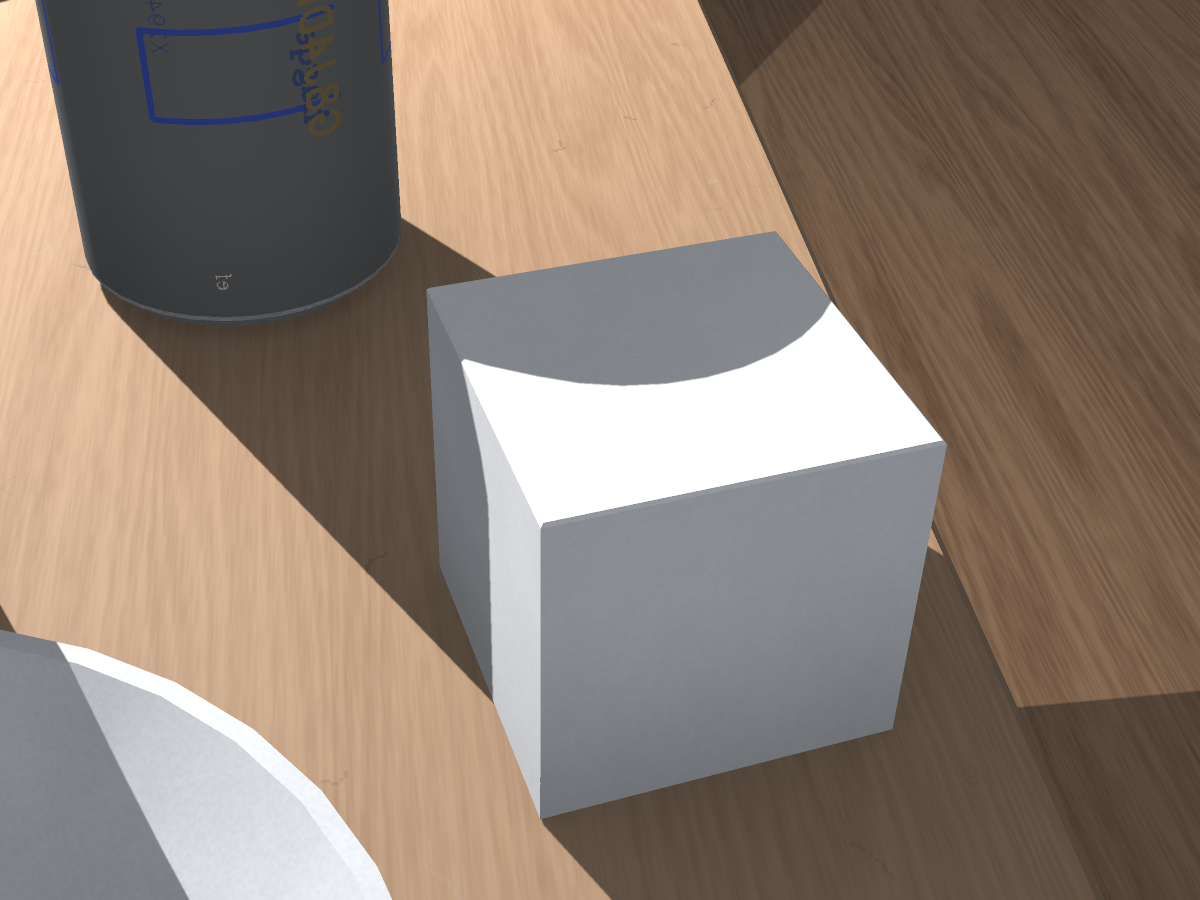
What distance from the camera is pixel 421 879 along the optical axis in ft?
0.77

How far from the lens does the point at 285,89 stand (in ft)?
1.01

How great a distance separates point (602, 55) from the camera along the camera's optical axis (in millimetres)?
440

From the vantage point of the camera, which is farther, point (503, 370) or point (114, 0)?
point (114, 0)

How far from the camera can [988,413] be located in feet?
6.23

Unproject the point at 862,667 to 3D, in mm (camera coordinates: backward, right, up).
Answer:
(-247, 38, -32)

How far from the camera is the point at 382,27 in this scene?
32.5 cm

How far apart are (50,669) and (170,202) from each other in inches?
4.47

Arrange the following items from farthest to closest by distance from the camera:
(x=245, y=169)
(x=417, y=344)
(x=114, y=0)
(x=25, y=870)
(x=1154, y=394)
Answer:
(x=1154, y=394) → (x=417, y=344) → (x=245, y=169) → (x=114, y=0) → (x=25, y=870)

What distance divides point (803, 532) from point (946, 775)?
0.172ft

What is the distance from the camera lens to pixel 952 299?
208.1 centimetres

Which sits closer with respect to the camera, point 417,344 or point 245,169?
point 245,169

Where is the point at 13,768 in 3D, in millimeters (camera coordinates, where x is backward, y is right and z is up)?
(-230, -80, -43)

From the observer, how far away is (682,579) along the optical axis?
8.78 inches

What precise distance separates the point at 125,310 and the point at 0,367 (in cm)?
2.8

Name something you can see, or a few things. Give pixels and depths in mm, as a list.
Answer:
- block (675, 514): 215 mm

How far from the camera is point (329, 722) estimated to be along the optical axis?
0.845 feet

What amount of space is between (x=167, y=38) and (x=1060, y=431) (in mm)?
1686
